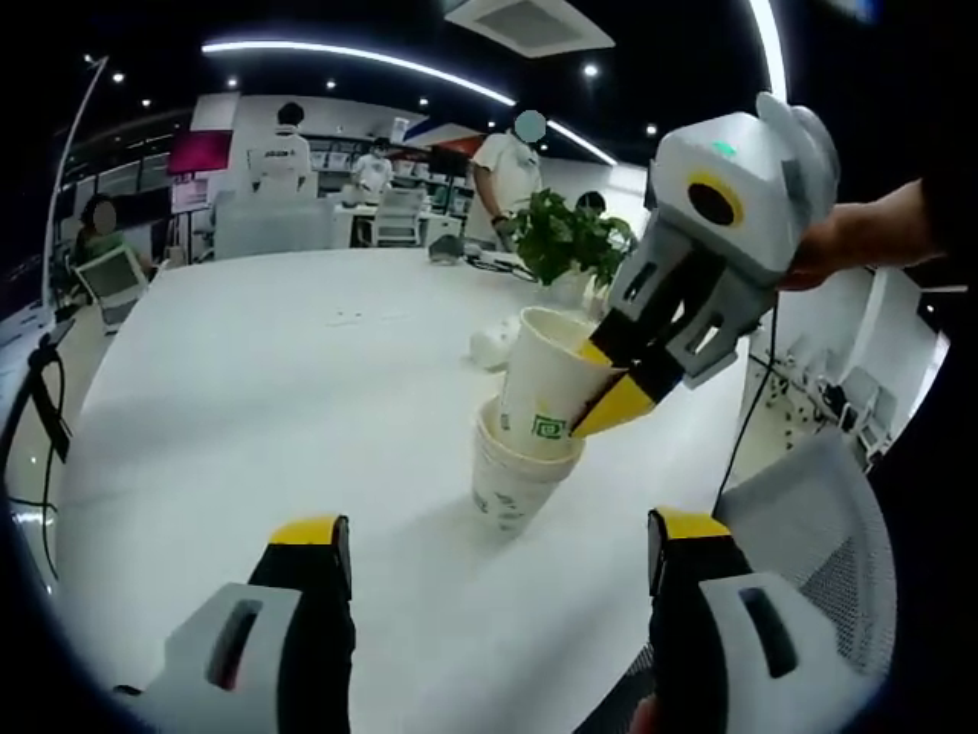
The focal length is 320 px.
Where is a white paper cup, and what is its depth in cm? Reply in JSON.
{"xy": [552, 381], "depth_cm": 16.4}
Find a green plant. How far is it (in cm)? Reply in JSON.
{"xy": [558, 237], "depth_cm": 74.3}
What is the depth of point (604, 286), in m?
0.87
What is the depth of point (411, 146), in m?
4.45
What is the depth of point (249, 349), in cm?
36.9
